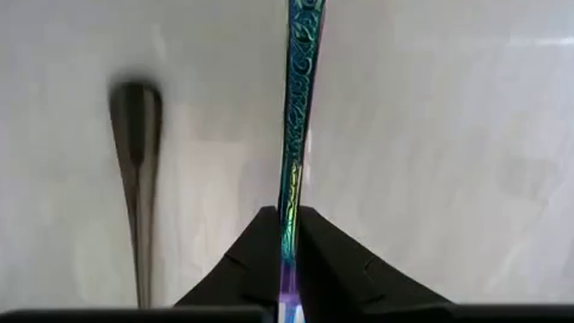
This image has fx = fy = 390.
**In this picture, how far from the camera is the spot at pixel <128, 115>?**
approximately 14.1 centimetres

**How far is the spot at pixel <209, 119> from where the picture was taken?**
approximately 14.5 centimetres

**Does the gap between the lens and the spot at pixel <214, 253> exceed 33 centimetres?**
no

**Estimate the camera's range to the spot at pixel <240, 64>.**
approximately 14.1 centimetres

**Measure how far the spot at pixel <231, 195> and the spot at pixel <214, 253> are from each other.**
approximately 2.8 centimetres

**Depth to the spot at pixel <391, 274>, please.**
approximately 7.2 centimetres

